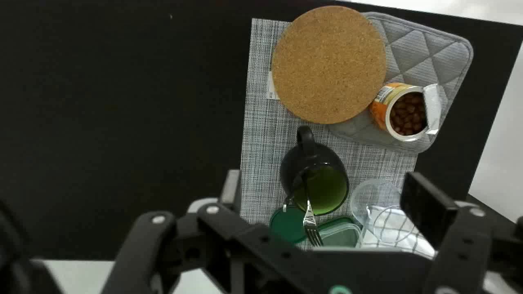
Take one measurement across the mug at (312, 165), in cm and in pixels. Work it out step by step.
Real size ≈ 13.6 cm
Opposite edges: (308, 126), (318, 214)
Size in pixels = √((318 - 308)² + (214 - 126)²) = 89 px
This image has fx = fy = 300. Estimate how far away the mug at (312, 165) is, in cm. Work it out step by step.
Depth = focal length × real size / size in pixels = 300 × 13.6 / 89 = 45.8 cm
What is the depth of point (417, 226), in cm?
14.3
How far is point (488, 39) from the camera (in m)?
0.489
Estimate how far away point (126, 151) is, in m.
0.506
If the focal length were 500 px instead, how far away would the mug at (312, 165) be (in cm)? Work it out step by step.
Depth = focal length × real size / size in pixels = 500 × 13.6 / 89 = 76.4 cm
